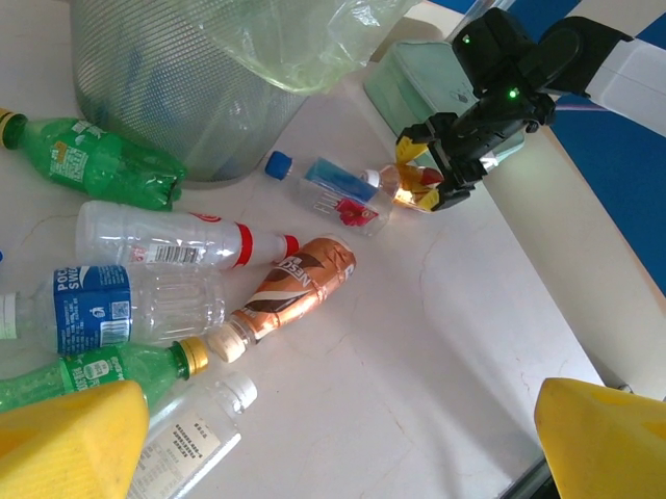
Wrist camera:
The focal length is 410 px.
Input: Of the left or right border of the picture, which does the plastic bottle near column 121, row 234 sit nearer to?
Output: left
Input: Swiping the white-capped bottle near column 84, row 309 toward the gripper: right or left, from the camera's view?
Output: right
